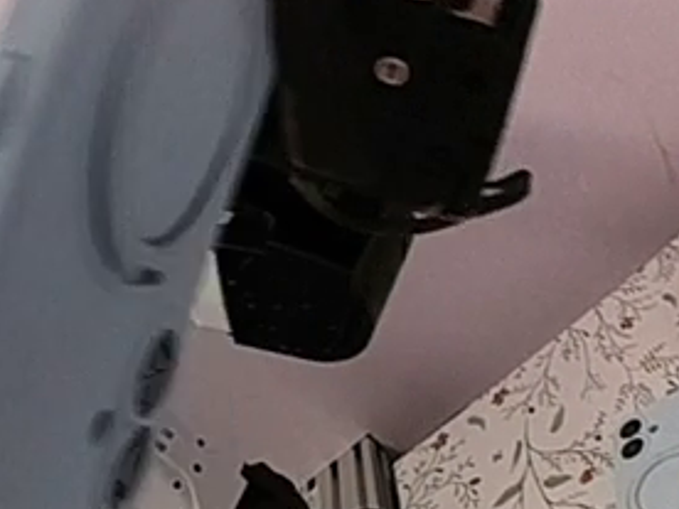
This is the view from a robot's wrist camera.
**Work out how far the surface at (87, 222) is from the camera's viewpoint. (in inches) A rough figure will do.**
It's about 4 in away.

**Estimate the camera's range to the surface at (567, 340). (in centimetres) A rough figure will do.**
67 cm from the camera.

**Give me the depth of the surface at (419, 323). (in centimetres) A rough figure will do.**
Close to 75 cm.

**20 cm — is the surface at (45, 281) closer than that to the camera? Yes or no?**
Yes

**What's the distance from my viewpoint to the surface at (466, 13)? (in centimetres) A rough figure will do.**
Somewhere near 20 cm.

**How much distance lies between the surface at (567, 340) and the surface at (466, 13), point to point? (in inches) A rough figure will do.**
Roughly 20 in in a straight line.

